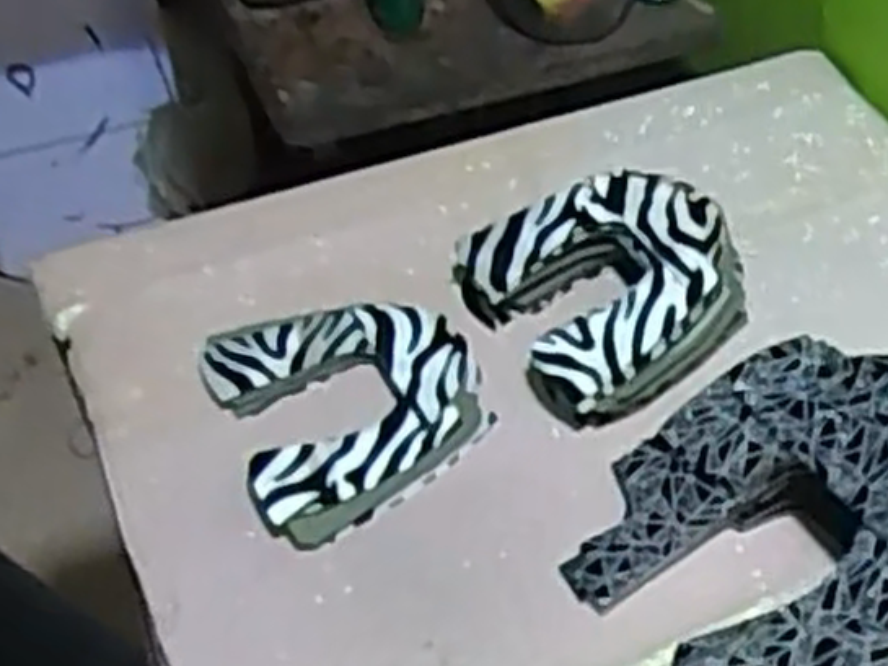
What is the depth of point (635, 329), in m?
0.775
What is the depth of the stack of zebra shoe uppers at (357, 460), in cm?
75.2
